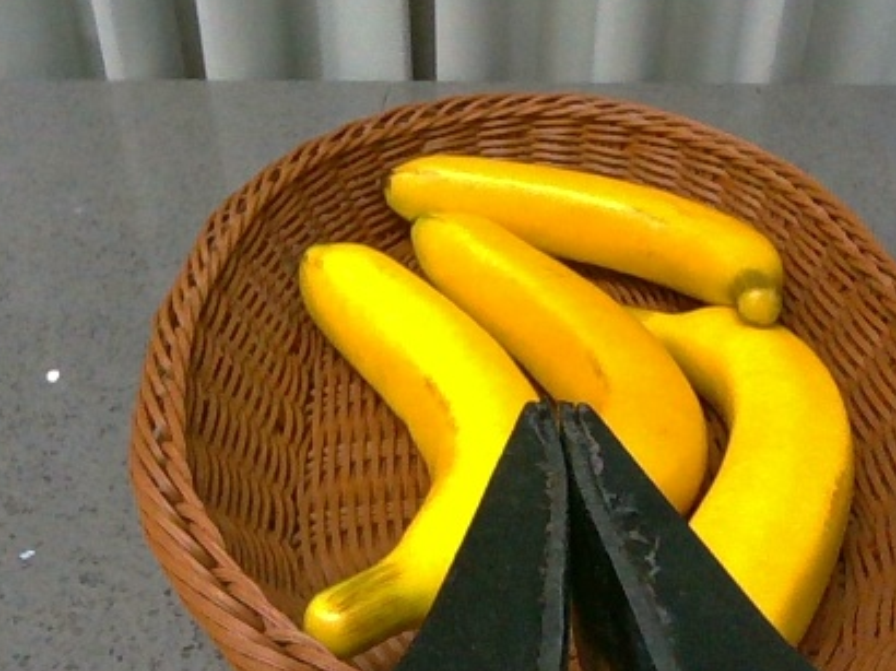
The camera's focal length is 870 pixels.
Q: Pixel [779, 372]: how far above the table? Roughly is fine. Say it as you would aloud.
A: Two inches.
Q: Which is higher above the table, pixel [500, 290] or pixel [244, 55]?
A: Pixel [500, 290].
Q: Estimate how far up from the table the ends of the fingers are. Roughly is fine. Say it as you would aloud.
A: Seven inches.
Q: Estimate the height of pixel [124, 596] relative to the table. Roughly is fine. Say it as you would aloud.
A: Zero inches.
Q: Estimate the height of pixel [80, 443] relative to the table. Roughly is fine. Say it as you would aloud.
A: Zero inches.
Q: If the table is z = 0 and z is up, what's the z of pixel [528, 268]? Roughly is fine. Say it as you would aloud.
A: Two inches.
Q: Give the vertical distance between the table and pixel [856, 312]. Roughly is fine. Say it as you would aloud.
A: Two inches.
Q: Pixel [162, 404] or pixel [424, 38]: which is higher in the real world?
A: Pixel [162, 404].
